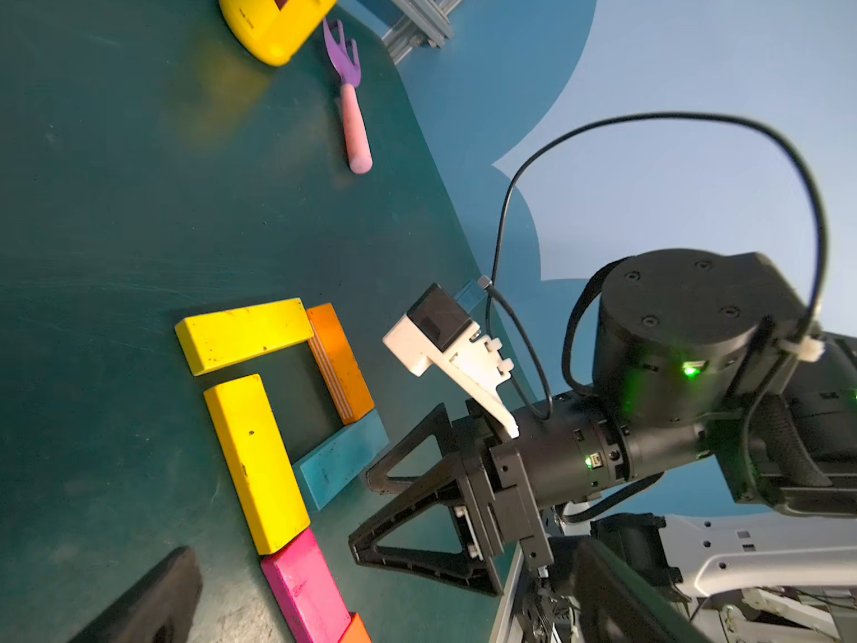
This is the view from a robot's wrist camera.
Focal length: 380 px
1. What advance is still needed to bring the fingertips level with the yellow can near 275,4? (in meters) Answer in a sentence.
The forward distance from the fingertips along the gripper's axis to the yellow can near 275,4 is 0.294 m.
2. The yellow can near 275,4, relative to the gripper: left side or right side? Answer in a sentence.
To line up with the yellow can near 275,4, the gripper must shift left.
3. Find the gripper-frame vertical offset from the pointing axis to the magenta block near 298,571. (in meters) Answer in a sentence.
For the arm to point straight at the magenta block near 298,571, its up/down shift in the tool frame is 0.114 m down.
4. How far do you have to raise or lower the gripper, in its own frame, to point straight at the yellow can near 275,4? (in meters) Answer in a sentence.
In the gripper's own frame, the vertical correction needed to align with the yellow can near 275,4 is 0.164 m up.
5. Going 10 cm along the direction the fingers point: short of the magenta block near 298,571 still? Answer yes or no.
no
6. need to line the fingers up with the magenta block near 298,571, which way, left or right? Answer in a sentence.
With respect to the fingers, the magenta block near 298,571 is located on the left.
